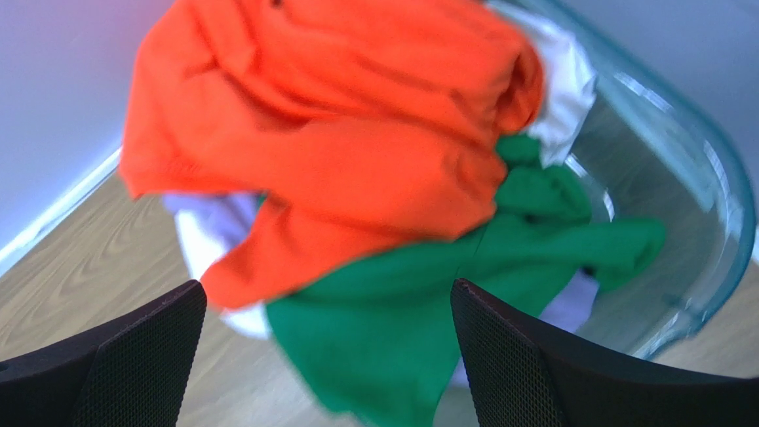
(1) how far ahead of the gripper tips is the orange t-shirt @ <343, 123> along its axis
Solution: 11.5 cm.
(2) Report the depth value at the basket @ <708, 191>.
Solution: 27.3 cm.
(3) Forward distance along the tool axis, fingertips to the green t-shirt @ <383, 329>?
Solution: 3.1 cm.
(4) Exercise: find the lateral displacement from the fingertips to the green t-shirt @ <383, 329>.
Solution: Right: 2.8 cm.
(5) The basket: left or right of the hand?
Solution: Right.
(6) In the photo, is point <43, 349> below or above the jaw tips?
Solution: Below.
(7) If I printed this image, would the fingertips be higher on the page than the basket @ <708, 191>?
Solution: No.
